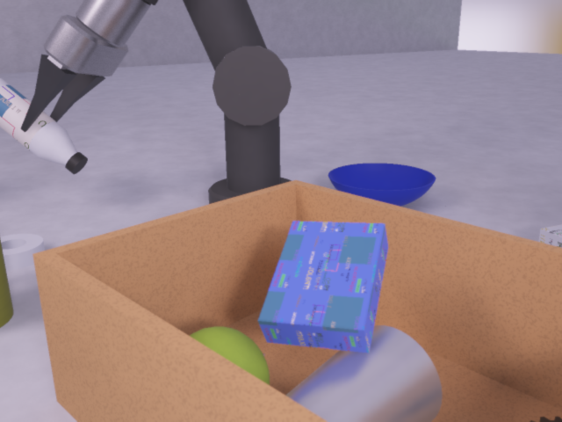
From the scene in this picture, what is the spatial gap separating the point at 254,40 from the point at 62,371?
504mm

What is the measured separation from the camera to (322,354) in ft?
1.557

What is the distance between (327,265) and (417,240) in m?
0.116

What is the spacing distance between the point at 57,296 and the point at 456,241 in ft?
0.955

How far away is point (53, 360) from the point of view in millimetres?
410

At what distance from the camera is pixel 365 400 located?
0.323 metres

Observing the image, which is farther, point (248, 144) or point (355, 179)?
point (355, 179)

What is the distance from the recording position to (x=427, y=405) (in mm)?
348

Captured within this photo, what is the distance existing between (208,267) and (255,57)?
0.350 m

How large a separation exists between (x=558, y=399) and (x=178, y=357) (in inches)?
11.38

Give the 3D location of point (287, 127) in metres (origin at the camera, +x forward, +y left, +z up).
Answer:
(1.512, -0.018, 0.226)

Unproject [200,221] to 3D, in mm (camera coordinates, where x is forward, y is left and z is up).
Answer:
(471, 67, -9)

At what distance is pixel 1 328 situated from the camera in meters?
0.529

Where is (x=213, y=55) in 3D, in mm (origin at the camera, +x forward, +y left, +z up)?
(759, 90, 209)

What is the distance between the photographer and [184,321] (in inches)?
19.03

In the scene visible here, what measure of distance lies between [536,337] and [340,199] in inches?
7.73

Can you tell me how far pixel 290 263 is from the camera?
15.23 inches

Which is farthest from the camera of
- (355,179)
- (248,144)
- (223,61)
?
(355,179)

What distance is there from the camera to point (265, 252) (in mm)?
536

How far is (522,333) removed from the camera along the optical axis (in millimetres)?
411

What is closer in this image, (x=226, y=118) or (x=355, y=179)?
(x=226, y=118)

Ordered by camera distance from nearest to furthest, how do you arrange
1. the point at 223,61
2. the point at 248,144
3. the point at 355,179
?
the point at 223,61 < the point at 248,144 < the point at 355,179
